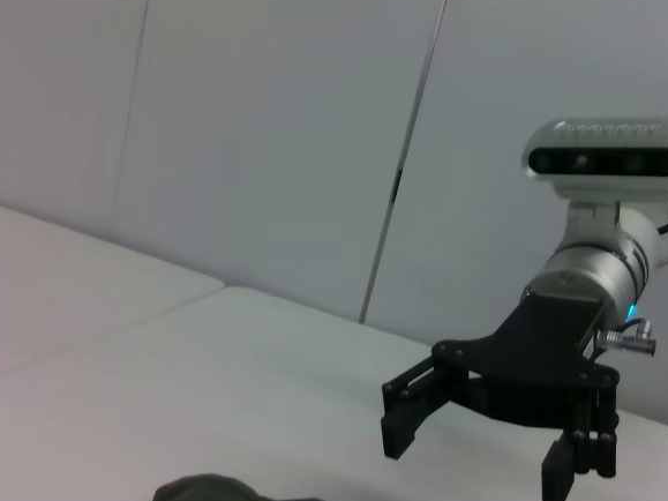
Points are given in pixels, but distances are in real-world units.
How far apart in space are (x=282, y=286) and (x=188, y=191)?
18.0 cm

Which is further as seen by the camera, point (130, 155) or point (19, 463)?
point (130, 155)

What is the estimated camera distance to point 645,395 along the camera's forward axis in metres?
0.811

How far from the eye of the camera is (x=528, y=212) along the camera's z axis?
82.2 cm

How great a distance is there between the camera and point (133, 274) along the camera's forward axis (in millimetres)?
868

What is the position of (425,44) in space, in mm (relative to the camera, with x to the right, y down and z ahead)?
(108, -244, 832)

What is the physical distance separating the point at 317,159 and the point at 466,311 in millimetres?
264

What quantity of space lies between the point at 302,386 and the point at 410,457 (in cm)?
13.2

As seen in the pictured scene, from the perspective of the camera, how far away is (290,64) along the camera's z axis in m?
0.879

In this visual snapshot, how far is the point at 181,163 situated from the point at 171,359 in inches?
14.43

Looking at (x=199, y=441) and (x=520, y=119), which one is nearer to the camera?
(x=199, y=441)

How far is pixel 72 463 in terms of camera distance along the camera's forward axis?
17.86 inches

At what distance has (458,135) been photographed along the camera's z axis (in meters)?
0.832

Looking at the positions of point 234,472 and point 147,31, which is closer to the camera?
point 234,472

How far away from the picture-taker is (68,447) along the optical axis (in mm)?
470

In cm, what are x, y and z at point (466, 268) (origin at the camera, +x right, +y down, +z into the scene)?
(16.0, 2.2, 85.1)

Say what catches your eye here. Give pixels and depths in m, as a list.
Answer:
- shirt (222,500): 0.448 m

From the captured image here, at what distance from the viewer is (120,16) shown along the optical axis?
931 mm
